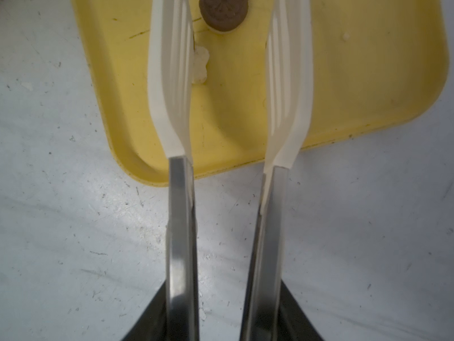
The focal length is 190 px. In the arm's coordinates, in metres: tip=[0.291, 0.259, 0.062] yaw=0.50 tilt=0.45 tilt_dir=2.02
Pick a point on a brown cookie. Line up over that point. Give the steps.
Brown cookie: at (222, 14)
Going straight down, the gripper lands at: (222, 243)
Offset right in the image ≈ -0.002 m
Offset up in the image ≈ 0.144 m
Image right, in the arm's axes = (cos(yaw), sin(yaw)) = (cos(0.50), sin(0.50)) = (0.878, 0.479)
Image up, in the arm's axes = (-sin(yaw), cos(yaw)) = (-0.479, 0.878)
Move = offset right × image right + offset up × image up = -0.002 × (0.878, 0.479) + 0.144 × (-0.479, 0.878) = (-0.071, 0.125) m
Goal = tip + move = (0.291, 0.259) + (-0.071, 0.125) = (0.220, 0.384) m
Length of the move = √((-0.071)² + 0.125²) = 0.144 m
Lined up before moving (within 0.02 m)? 0.144 ≥ 0.02, so no
